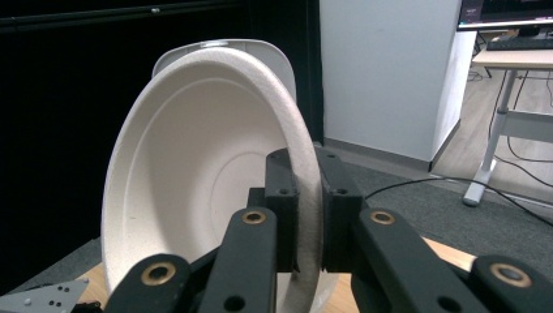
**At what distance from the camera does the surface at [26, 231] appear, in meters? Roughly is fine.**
about 1.05 meters

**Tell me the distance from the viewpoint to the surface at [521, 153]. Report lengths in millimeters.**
about 1783 millimeters

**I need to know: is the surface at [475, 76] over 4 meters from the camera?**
nope

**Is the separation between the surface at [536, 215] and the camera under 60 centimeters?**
nope

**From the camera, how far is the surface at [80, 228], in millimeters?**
about 1198 millimeters

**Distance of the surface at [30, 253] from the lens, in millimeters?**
about 1082 millimeters

